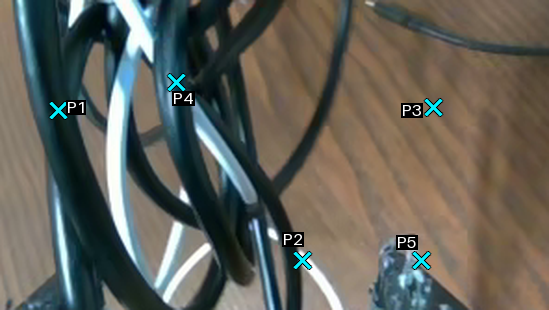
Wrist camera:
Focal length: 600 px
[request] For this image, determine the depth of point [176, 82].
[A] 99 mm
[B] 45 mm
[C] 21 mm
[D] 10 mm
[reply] A
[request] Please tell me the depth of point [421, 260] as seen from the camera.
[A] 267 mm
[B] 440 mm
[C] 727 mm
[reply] A
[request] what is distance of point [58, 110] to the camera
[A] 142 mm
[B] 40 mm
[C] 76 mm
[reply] C
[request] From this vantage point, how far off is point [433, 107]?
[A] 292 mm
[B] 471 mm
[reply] A
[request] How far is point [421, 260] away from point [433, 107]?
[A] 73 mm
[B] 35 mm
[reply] A
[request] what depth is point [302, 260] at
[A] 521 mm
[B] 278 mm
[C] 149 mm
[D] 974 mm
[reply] B
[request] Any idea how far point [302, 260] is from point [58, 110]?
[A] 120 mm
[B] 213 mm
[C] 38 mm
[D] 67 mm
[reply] B
